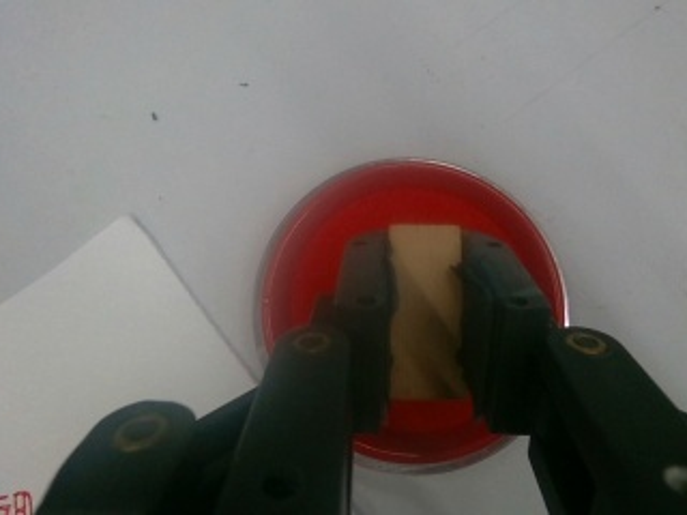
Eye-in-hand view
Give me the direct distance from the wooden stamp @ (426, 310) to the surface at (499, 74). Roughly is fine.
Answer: They're about 96 mm apart.
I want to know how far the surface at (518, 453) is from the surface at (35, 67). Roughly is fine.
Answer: Best guess: 183 mm.
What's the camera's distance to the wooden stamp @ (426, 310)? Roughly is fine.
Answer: Somewhere near 93 mm.
